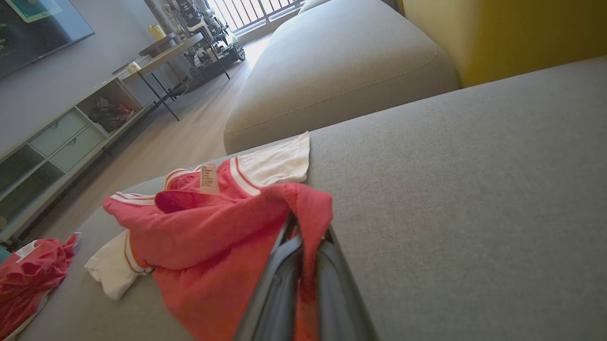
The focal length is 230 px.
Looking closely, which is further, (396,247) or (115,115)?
(115,115)

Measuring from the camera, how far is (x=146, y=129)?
2094 mm

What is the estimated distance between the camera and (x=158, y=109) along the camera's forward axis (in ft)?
7.864

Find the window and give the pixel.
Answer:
(246, 12)

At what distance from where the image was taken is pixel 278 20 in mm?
2721

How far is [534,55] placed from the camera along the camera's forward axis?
0.322 m

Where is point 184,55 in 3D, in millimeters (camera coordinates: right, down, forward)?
(-1178, -1121, 2288)

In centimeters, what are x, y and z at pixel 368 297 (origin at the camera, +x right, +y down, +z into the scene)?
(4.5, 9.0, 16.1)

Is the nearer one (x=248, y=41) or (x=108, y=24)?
(x=108, y=24)

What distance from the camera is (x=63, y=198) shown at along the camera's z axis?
1747 millimetres

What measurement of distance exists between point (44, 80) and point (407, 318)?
2536 millimetres

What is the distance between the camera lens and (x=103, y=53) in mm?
1983

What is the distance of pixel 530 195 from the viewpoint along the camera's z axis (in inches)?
6.50

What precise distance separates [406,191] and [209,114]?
1.706 m

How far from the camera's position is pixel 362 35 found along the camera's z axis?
0.628 m

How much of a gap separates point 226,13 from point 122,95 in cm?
162.8

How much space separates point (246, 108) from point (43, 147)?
1751 mm

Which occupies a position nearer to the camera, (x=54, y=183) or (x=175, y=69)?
(x=54, y=183)
